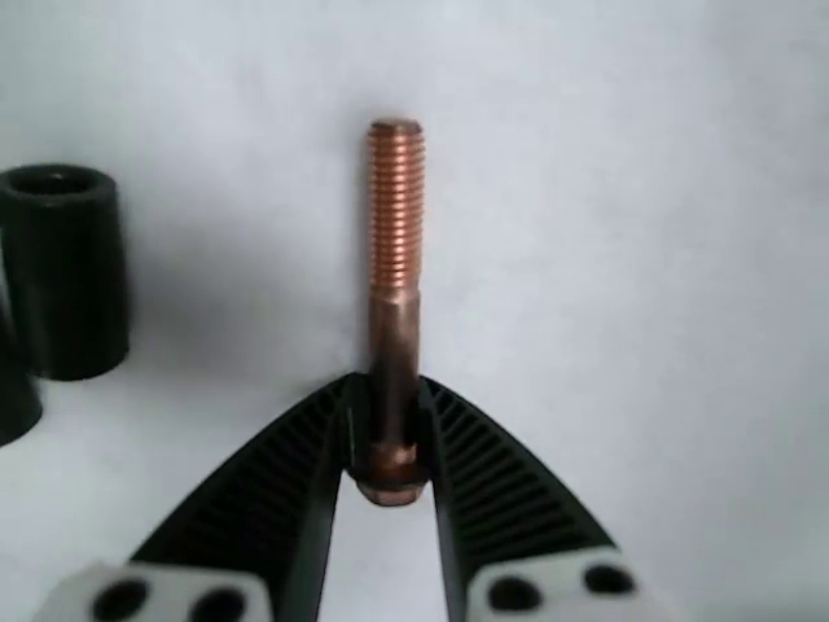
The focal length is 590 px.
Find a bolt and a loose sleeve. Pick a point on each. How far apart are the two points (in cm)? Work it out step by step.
Bolt: pixel (391, 233), depth ≈ 10.3 cm
Loose sleeve: pixel (65, 266), depth ≈ 9.5 cm
Offset in the image plane ≈ 5.3 cm
Depth offset = 10.3 − 9.5 = 0.8 cm
Distance = √(offset in the image plane² + depth offset²) = √(5.3² + 0.8²) = 5.4 cm
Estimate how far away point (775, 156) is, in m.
0.103
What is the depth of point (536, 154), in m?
0.101
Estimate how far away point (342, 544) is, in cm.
15.1
